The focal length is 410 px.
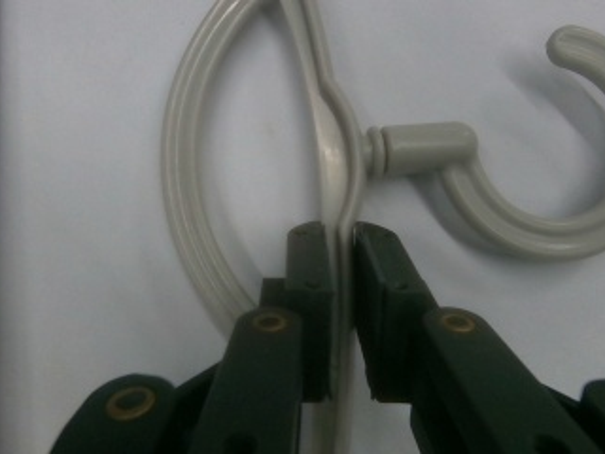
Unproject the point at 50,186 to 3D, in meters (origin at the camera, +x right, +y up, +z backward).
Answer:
(-0.071, 0.011, -0.114)

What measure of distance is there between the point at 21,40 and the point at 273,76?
0.255 ft

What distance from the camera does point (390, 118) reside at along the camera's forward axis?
12.2 centimetres

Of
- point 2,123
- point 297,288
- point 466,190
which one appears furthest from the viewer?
point 2,123

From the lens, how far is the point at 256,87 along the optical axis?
0.11m

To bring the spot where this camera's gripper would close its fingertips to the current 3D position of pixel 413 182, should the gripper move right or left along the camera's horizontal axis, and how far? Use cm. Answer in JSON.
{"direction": "right", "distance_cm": 2.3}

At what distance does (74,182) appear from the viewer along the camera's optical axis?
11.4 cm

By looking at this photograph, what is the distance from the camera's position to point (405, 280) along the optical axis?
7.4 centimetres

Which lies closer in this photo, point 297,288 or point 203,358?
point 297,288

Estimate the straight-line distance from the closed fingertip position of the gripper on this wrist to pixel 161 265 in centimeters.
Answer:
4.7

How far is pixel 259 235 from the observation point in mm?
115

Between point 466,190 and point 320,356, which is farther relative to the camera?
point 466,190

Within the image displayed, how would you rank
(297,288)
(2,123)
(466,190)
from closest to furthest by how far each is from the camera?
(297,288) < (466,190) < (2,123)

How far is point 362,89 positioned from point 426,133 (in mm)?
39

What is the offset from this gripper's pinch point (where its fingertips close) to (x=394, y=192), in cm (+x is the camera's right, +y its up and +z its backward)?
(1.8, 1.6, -0.4)

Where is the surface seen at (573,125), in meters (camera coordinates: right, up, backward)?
(0.083, 0.031, -0.126)

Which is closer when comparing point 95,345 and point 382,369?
point 382,369

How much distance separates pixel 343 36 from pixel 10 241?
0.367 ft

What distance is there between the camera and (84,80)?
118mm

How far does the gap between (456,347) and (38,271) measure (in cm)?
10.7

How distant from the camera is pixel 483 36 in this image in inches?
5.03

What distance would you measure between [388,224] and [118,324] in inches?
3.10

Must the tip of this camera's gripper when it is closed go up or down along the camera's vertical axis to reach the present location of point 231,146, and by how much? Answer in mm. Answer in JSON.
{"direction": "up", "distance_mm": 29}

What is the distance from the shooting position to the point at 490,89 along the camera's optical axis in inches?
4.94

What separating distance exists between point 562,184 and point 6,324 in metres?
0.16

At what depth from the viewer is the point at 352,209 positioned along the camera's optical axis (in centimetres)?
9.3

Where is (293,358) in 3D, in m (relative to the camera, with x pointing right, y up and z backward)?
(-0.001, -0.018, -0.057)
